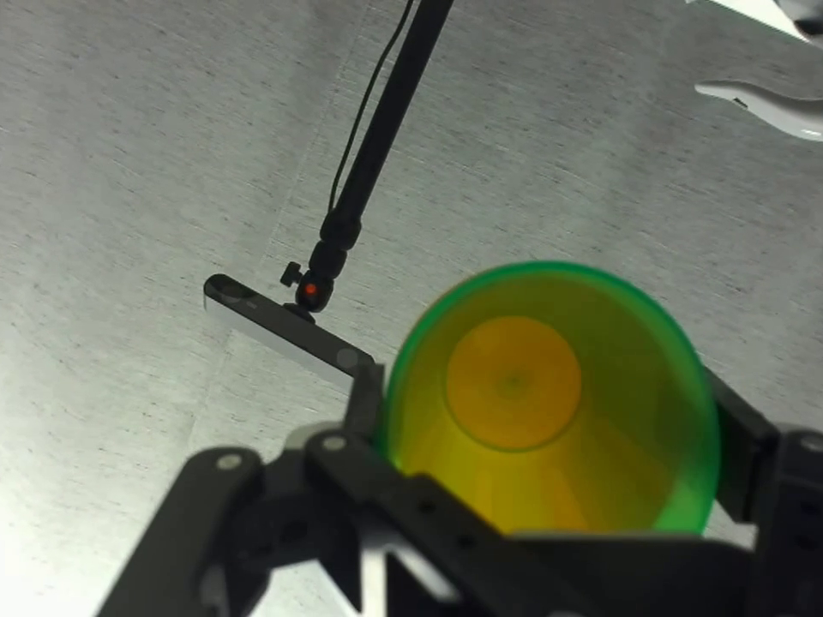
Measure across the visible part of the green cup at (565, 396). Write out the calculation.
Actual span: about 7.3 cm
Edges: (387, 398), (710, 396)
Span in the image = sqrt((710 - 387)^2 + (398 - 396)^2) = 323 px
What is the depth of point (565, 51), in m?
0.921
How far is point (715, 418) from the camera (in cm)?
13.9
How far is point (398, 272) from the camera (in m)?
1.037
